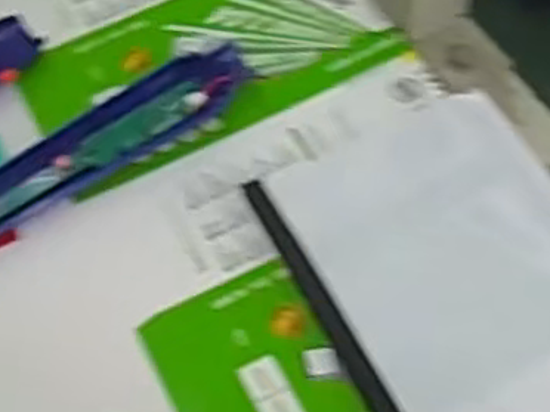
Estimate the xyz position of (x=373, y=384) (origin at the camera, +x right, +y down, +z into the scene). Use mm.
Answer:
(44, 80, 457)

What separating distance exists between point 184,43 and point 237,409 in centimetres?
21.4

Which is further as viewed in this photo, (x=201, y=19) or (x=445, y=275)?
(x=201, y=19)

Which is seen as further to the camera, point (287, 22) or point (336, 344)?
point (287, 22)

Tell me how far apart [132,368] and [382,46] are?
226 millimetres

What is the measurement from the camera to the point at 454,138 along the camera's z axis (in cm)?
52.1

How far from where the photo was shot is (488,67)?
552mm

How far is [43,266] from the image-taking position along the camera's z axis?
49.0cm

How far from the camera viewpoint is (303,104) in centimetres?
53.8

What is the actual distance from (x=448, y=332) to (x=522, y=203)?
77 mm

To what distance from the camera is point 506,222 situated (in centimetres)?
49.8

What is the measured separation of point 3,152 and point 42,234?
0.056 m

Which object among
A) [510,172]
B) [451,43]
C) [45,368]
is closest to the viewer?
[45,368]

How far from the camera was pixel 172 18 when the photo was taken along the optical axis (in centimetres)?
57.0

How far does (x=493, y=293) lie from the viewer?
19.03 inches

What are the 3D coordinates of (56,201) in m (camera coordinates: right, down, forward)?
(-0.111, -0.002, 0.507)

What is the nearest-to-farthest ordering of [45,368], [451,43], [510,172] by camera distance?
[45,368], [510,172], [451,43]

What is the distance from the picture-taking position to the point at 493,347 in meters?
0.472

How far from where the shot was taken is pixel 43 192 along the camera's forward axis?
50.7 centimetres

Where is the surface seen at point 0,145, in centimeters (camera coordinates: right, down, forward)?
(-14.5, -3.2, 52.7)

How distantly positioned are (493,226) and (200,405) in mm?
166

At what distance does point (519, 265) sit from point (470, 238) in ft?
0.085
